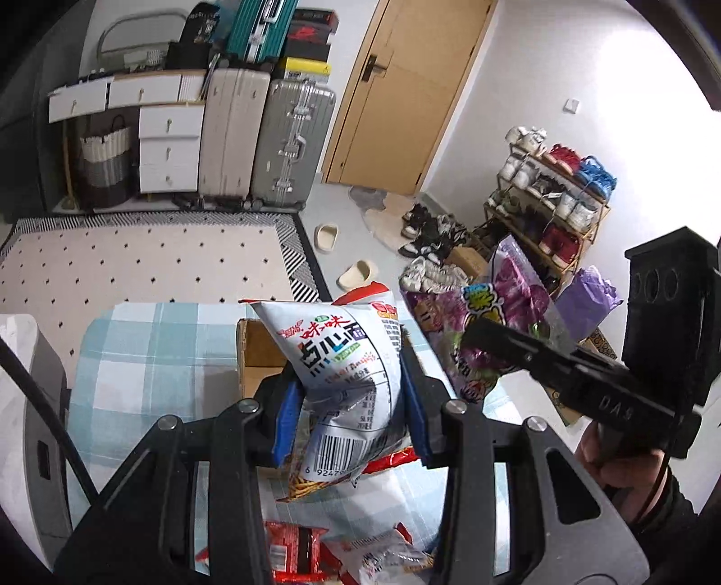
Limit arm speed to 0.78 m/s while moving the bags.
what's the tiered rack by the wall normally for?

It's for storing shoes.

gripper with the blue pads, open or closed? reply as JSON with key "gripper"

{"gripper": "open"}

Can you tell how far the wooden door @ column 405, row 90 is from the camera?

2.06 metres

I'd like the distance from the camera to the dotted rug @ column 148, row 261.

1.07 metres

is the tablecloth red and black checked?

No, light blue and white

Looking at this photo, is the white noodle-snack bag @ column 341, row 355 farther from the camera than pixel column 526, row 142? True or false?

false

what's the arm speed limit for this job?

0.78 m/s

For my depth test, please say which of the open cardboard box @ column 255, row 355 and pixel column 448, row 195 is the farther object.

pixel column 448, row 195

